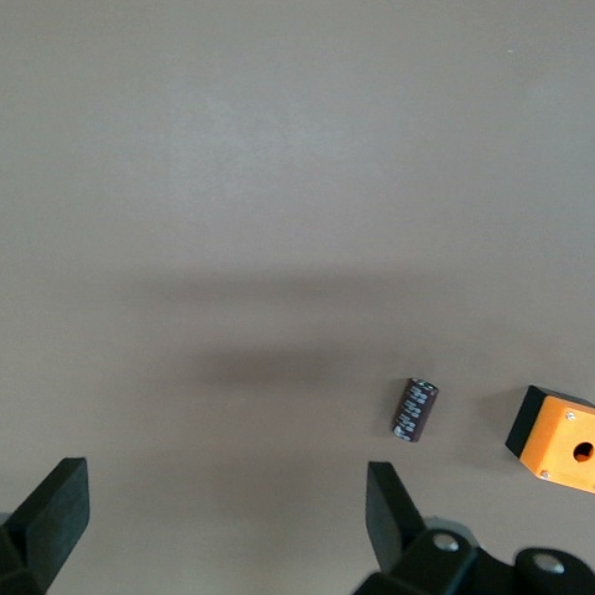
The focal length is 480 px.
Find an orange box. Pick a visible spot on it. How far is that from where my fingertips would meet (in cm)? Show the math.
Where the fingertips would meet: at (231, 474), depth ≈ 16.4 cm
Orange box: at (564, 439), depth ≈ 46.2 cm
Ahead = object depth - fingertip depth = 46.2 - 16.4 = 29.8 cm
Right of the fingertips ≈ 30.4 cm
Down from the fingertips ≈ 7.7 cm
Total distance = √(ahead² + right² + down²) = √(29.8² + 30.4² + 7.7²) = 43.3 cm
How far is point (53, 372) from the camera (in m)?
0.51
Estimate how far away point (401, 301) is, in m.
0.50
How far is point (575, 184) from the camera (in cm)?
47.5
